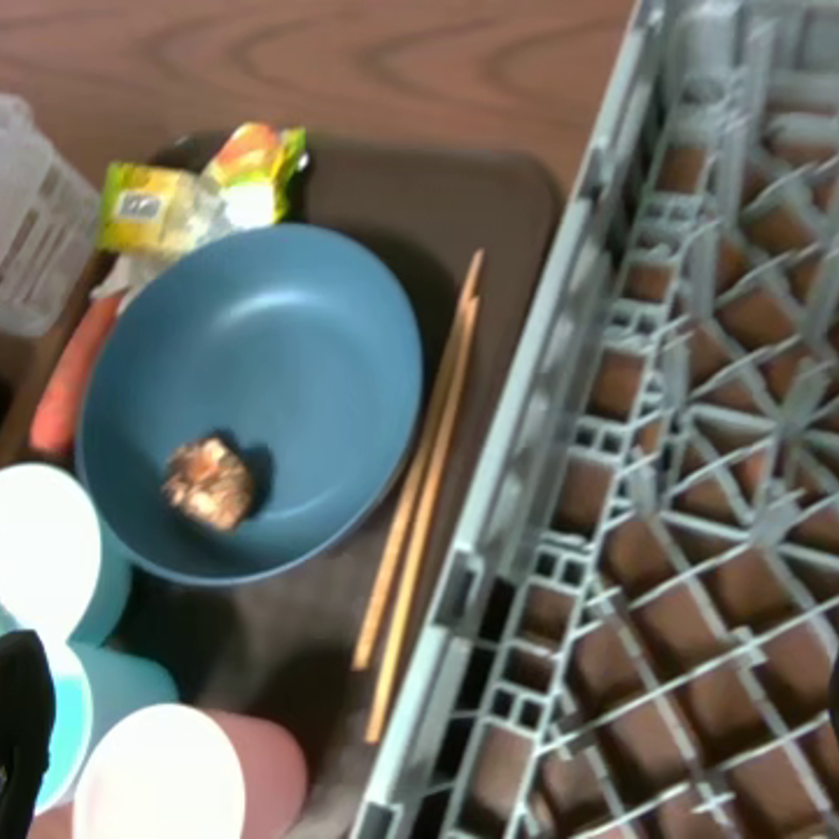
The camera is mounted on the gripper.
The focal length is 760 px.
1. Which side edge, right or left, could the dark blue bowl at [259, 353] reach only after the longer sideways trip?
right
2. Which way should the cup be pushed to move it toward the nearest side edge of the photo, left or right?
left
